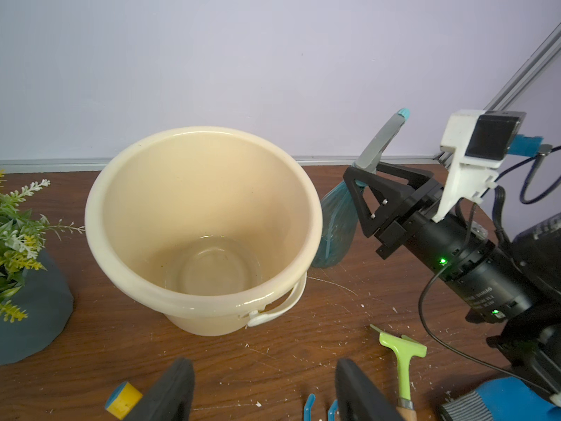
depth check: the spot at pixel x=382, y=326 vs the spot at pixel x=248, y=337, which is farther the spot at pixel x=382, y=326
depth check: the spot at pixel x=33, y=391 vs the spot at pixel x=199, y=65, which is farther the spot at pixel x=199, y=65
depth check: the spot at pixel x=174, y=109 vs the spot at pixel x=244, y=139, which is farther the spot at pixel x=174, y=109
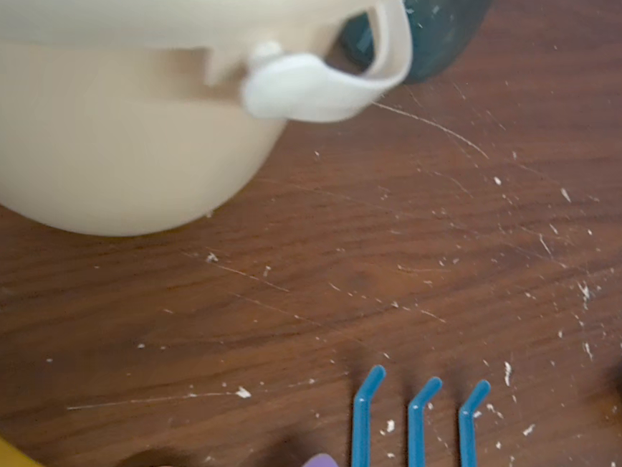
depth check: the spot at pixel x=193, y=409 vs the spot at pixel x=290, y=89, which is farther the spot at pixel x=193, y=409
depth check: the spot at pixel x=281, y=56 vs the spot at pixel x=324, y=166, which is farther the spot at pixel x=324, y=166
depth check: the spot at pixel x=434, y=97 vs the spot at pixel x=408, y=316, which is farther the spot at pixel x=434, y=97
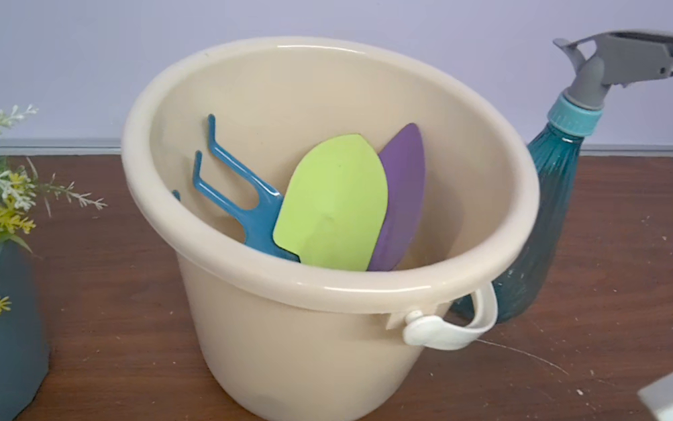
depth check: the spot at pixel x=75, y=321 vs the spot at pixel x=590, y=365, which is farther the spot at pixel x=590, y=365
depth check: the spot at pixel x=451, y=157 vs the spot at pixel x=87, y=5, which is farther the spot at pixel x=87, y=5
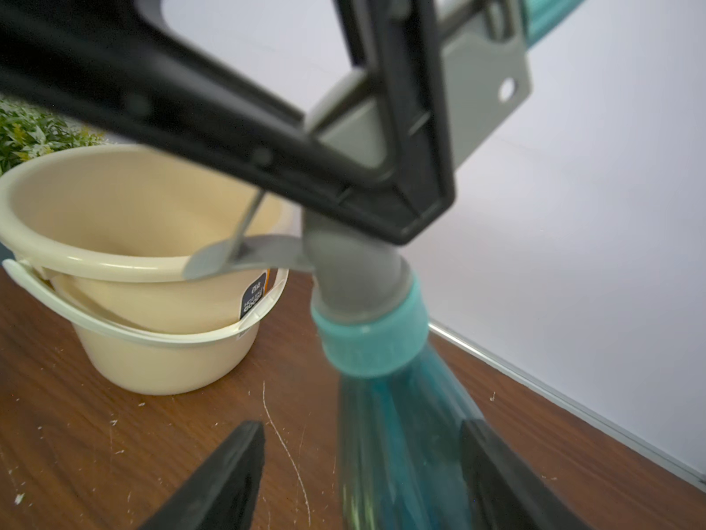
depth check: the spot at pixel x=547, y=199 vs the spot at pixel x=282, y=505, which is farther the spot at pixel x=547, y=199
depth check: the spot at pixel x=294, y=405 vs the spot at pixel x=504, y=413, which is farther the spot at pixel x=504, y=413
